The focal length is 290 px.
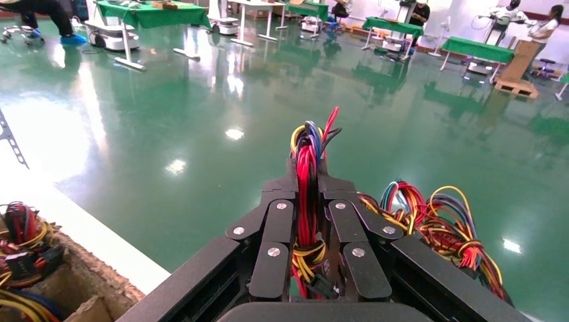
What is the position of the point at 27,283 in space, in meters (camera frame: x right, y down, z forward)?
(-0.265, 0.122, 0.297)

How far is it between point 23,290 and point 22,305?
0.014 meters

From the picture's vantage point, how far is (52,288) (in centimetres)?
31.9

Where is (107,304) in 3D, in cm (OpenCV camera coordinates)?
(-19.5, 15.3, 31.6)

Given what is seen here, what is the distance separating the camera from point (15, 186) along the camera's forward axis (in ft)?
2.651

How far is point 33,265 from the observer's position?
29.6 centimetres

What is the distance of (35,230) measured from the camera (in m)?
0.311

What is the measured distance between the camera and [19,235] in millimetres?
304

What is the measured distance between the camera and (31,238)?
307mm

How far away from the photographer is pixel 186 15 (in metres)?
2.745

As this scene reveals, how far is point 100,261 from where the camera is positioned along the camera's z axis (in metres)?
0.319

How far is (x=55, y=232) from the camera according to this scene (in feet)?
1.089

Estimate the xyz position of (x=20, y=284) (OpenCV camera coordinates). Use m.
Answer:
(-0.269, 0.121, 0.293)
